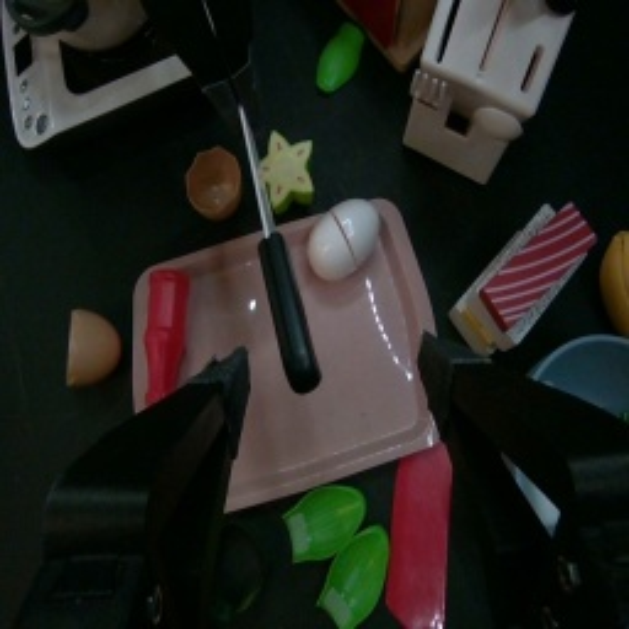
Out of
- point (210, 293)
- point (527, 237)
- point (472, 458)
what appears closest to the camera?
point (472, 458)

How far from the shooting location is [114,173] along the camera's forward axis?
0.330 meters

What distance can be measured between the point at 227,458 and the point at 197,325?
18.8 cm

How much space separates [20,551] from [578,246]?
1.297 feet

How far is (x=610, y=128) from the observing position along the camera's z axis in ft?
1.071

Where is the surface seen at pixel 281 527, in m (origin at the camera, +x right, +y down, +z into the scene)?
(-0.024, 0.108, 0.259)

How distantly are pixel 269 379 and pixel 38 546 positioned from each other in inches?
7.01

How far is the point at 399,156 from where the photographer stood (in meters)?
0.324

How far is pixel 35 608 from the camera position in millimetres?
65

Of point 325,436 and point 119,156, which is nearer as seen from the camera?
point 325,436

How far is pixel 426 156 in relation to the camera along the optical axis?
1.061 ft

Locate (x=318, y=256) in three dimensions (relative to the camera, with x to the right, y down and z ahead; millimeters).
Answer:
(1, -30, 277)

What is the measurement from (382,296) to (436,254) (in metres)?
0.051

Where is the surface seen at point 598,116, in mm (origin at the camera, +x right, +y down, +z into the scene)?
(243, -127, 330)

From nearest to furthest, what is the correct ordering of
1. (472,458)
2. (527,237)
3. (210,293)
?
(472,458), (527,237), (210,293)

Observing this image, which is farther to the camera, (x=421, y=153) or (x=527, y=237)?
(x=421, y=153)

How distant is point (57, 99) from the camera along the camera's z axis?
12.21 inches

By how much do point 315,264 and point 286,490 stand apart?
120 millimetres

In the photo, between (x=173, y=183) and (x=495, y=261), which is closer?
(x=495, y=261)

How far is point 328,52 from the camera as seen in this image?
33.9 cm

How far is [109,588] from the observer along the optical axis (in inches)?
2.64

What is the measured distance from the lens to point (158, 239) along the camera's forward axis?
31.3 cm

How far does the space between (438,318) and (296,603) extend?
0.583ft
